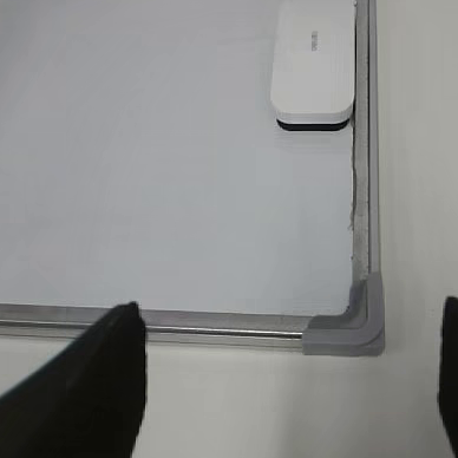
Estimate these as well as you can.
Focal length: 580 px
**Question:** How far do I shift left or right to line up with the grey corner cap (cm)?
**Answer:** Right by 3.7 cm

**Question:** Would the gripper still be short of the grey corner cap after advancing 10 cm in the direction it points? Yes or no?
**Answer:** Yes

